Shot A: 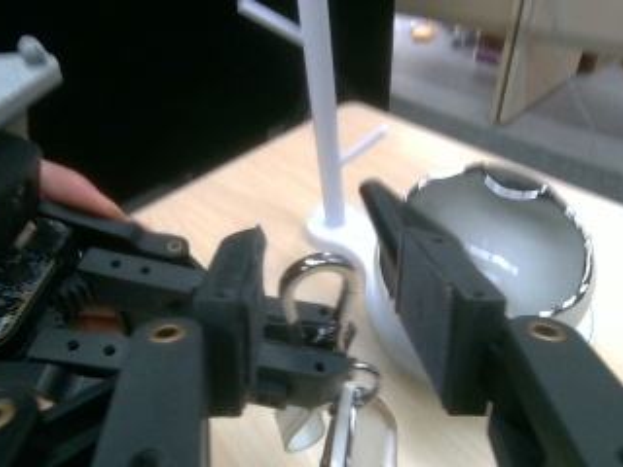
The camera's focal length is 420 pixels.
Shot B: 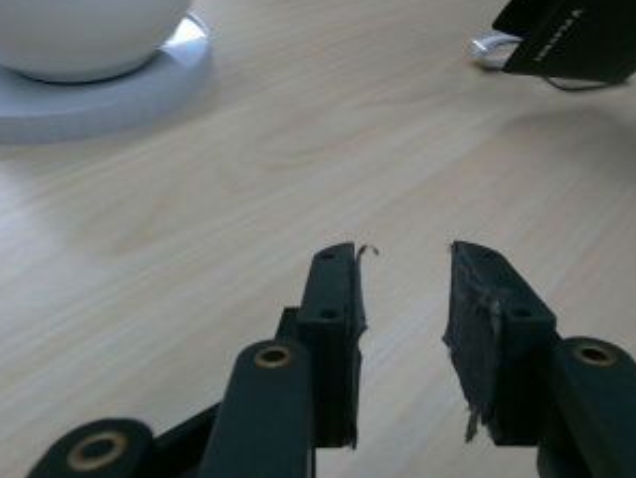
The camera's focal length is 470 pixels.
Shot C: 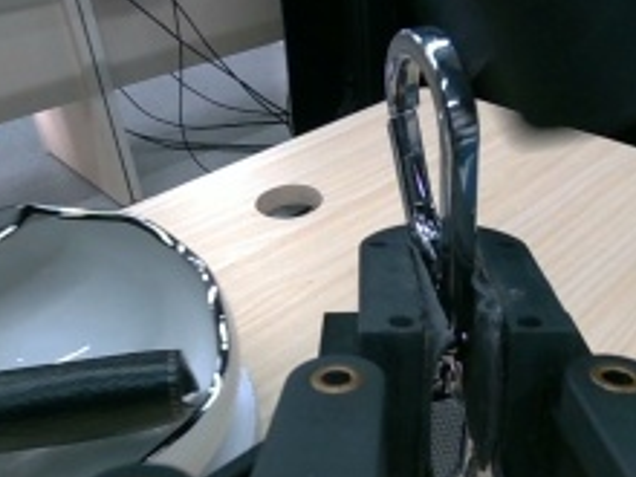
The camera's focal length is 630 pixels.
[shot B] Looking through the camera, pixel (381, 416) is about 5.8 inches away.
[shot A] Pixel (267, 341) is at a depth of 5.2 inches.
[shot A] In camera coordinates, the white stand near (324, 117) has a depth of 13.1 inches.
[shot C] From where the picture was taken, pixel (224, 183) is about 20.2 inches away.
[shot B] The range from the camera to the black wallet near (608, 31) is 9.5 inches.
